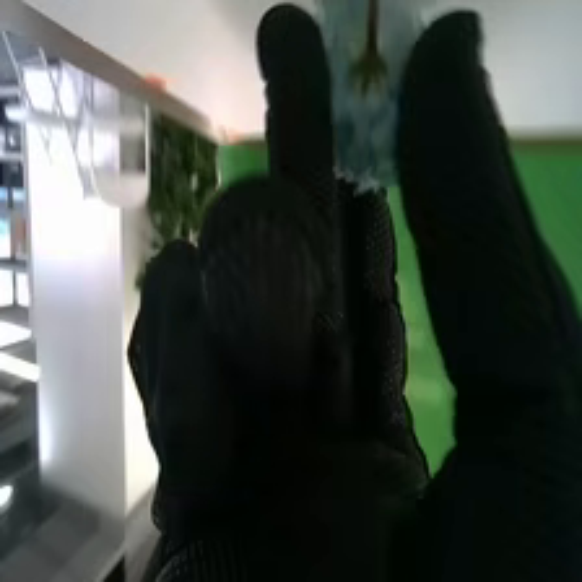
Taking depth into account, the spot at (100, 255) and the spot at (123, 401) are 0.7m apart.
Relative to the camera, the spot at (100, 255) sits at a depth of 2.5m.
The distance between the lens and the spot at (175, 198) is 2.7m.
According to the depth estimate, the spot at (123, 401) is 2.6m from the camera.
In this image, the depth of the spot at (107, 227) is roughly 2.5m.
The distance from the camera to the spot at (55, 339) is 2.7m.
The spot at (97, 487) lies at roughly 2.7m from the camera.
